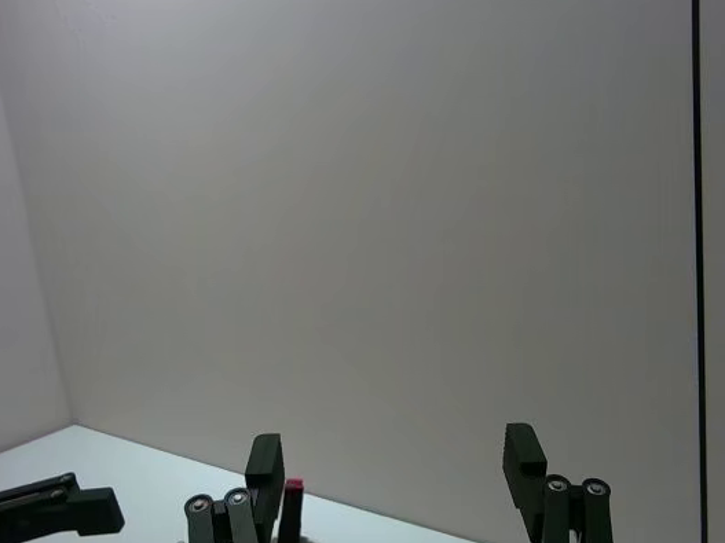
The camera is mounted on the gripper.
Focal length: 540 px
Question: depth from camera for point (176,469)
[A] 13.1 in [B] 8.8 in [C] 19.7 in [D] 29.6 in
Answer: D

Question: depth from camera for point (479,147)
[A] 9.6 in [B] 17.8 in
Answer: B

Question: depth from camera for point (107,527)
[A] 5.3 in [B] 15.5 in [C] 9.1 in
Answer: C

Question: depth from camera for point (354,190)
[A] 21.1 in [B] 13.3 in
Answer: A

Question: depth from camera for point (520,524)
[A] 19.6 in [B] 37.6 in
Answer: A

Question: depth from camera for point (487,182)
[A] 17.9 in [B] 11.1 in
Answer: A

